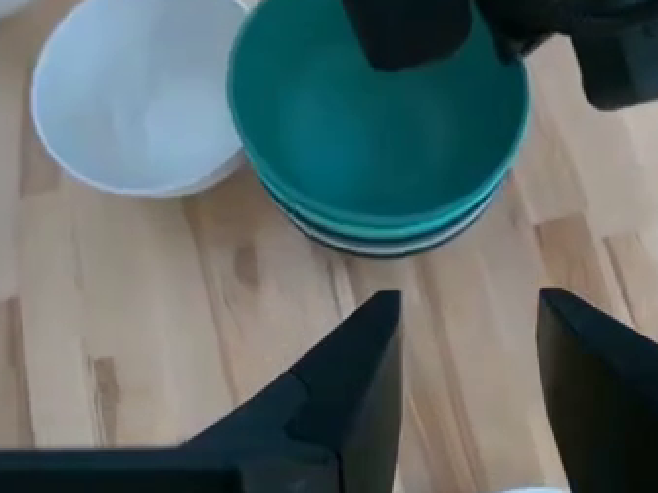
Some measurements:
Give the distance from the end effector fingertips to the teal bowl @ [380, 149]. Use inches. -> 10.1 in
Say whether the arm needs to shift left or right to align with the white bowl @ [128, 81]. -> left
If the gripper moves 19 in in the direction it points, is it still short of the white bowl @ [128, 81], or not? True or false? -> false
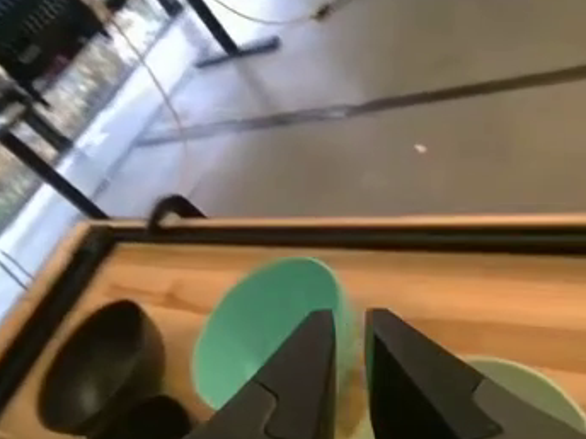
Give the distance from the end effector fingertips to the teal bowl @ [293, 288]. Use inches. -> 15.8 in
